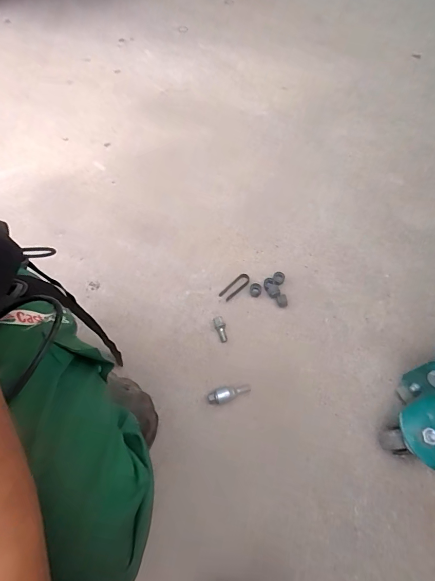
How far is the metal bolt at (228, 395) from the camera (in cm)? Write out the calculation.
Endpoints: (206, 399), (250, 388)
Real size ≈ 8.3 cm
Size in the image = √((250 − 206)² + (399 − 388)²) = 45 px
Focal length ≈ 310 px
Depth = focal length × real size / size in the image = 310 × 8.3 / 45 = 57.2 cm
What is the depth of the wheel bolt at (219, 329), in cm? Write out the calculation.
Endpoints: (215, 317), (226, 342)
Real size ≈ 5.5 cm
Size in the image = √((226 − 215)² + (342 − 317)²) = 27 px
Depth = focal length × real size / size in the image = 310 × 5.5 / 27 = 63.1 cm
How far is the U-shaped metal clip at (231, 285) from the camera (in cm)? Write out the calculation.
Endpoints: (220, 297), (246, 274)
Real size ≈ 7.8 cm
Size in the image = √((246 − 220)² + (297 − 274)²) = 35 px
Depth = focal length × real size / size in the image = 310 × 7.8 / 35 = 69.1 cm
